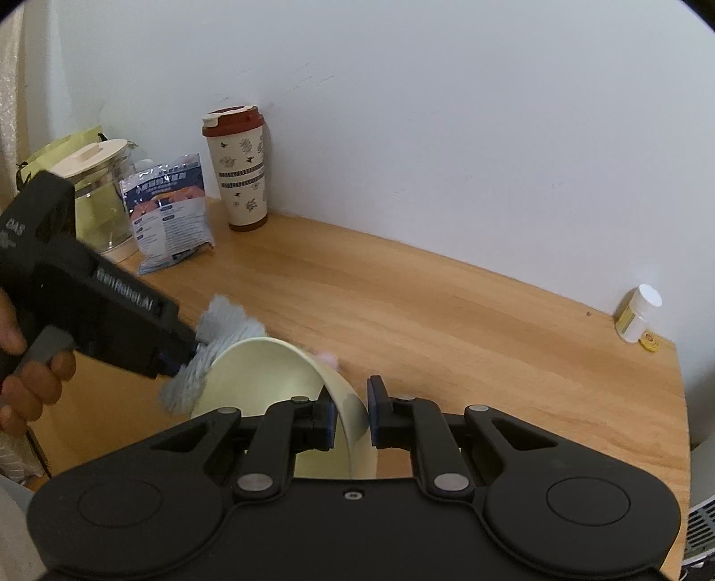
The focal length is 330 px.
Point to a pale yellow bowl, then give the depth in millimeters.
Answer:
[264,380], 163 millimeters

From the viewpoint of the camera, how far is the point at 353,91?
0.329 meters

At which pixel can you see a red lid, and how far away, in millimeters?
(237, 124), 357 millimeters

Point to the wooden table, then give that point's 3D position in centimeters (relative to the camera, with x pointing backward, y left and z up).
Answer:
(447, 331), at (-33.2, -9.0, -2.2)

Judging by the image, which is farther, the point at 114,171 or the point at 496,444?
the point at 114,171

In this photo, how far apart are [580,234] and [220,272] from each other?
43.9 cm

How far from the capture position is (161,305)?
15.7cm

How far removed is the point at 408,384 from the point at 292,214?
334 mm

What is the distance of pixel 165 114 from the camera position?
471 mm

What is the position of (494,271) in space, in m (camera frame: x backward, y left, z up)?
(-0.398, -0.171, 0.049)

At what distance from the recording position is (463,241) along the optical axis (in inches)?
15.51

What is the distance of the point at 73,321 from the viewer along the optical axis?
0.457 ft

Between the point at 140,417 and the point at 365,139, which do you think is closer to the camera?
the point at 140,417

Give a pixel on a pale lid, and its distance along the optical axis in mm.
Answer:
(91, 157), 348 mm

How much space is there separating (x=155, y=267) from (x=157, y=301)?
1.056 feet

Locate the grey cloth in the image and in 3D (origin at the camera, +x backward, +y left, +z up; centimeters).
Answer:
(210, 349), at (-17.7, 8.5, -2.3)

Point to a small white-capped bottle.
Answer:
(637, 313)

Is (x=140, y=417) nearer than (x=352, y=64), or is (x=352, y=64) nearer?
(x=140, y=417)

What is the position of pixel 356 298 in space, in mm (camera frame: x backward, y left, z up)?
(-369, 3, 13)

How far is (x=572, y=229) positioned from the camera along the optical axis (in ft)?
1.015

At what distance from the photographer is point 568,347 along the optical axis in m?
0.309

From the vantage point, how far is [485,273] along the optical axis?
0.395 metres

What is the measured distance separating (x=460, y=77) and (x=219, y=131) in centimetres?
29.3
